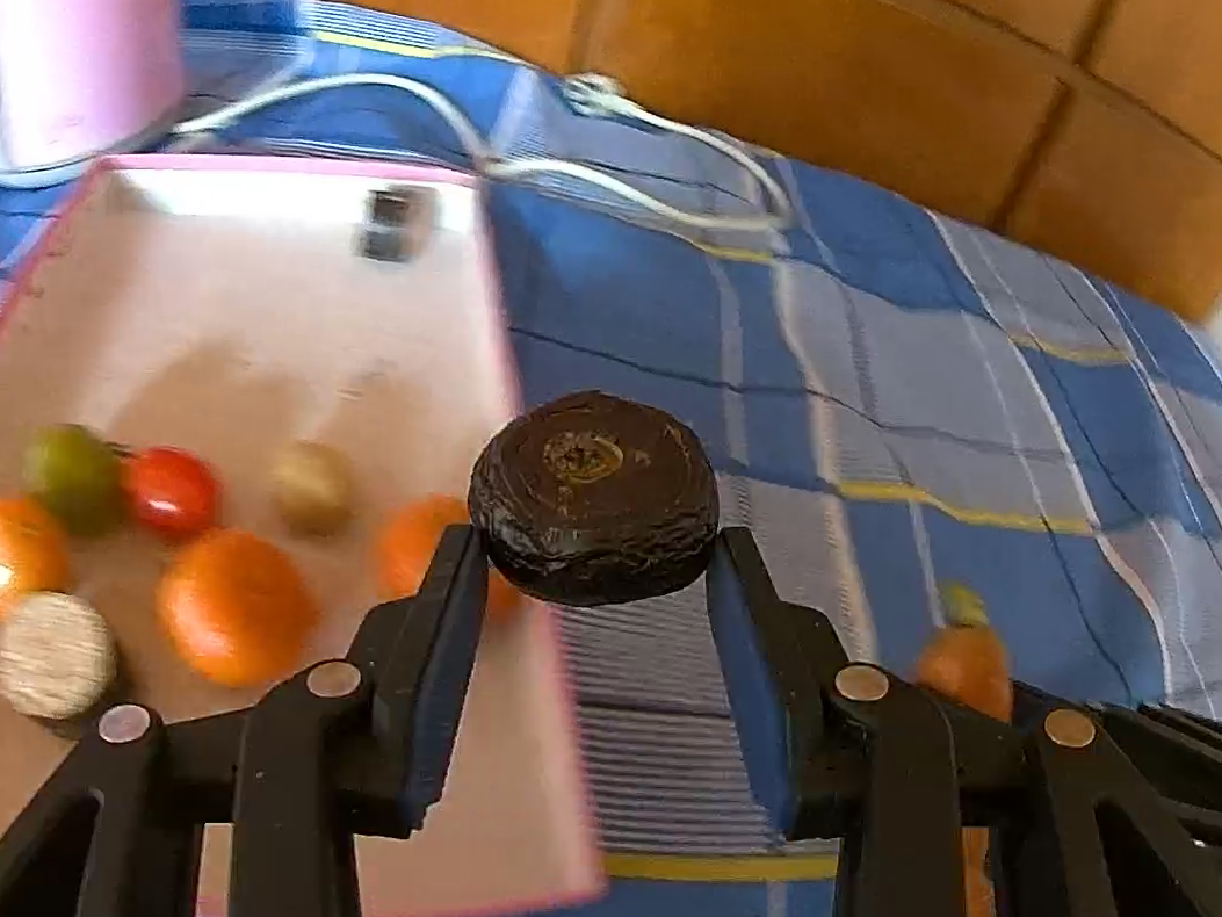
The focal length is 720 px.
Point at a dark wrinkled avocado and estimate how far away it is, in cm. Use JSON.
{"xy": [597, 492], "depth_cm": 11.5}
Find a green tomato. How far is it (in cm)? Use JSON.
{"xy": [74, 471], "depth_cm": 16.1}
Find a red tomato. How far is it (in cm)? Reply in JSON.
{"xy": [171, 488], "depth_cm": 17.5}
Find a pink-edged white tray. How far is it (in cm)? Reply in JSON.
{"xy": [196, 304], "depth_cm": 25.8}
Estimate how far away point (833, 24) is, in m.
0.464
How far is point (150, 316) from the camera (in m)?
0.246
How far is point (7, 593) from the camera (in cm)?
12.9
